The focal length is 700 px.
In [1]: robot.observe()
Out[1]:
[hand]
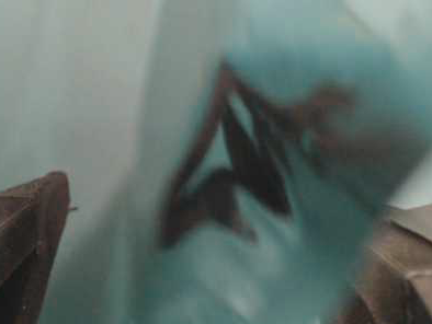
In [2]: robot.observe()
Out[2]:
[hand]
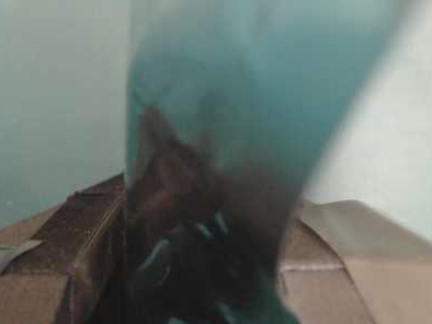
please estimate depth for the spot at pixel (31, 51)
Roughly 19.2 cm

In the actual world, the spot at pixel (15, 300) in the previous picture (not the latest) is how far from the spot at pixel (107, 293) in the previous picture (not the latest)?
Roughly 7.4 cm

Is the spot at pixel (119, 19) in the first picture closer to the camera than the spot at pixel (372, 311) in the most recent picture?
No

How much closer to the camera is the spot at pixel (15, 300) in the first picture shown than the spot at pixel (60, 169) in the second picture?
5.5 cm

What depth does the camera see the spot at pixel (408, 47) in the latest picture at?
Roughly 21.5 cm

